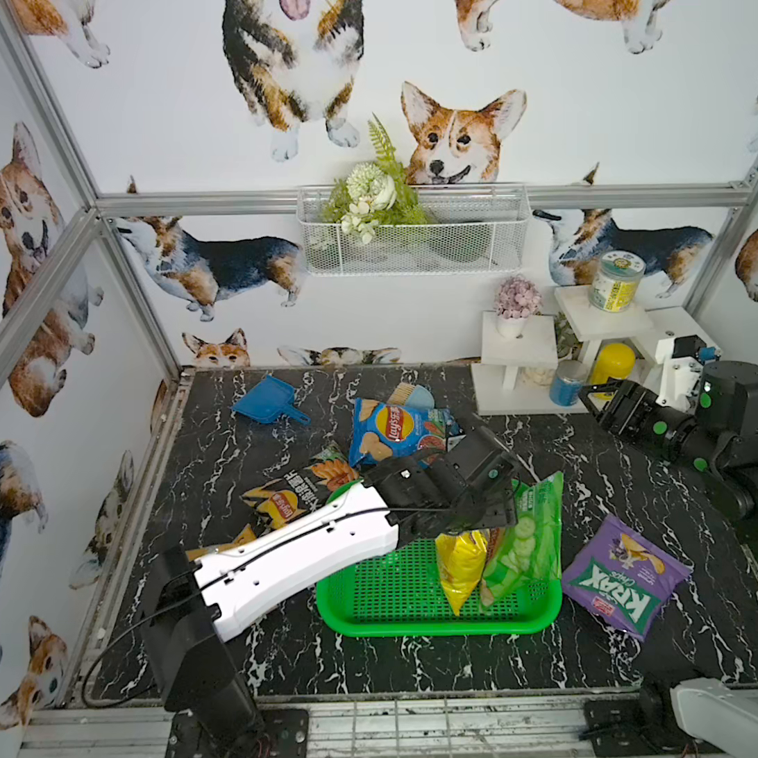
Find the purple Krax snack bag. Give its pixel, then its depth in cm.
(625, 578), 87.2 cm
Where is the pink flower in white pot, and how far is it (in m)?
(516, 298), 0.998 m
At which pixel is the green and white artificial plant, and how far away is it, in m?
(375, 194), 0.792 m
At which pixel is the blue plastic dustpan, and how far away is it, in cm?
(272, 399), 119.7 cm
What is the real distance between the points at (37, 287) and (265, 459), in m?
0.49
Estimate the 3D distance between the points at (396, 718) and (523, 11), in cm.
106.0
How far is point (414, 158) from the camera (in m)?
0.92
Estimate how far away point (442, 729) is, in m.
0.77
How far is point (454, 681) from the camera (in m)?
0.80
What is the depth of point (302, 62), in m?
0.80
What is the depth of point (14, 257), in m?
0.76
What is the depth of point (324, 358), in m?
1.27
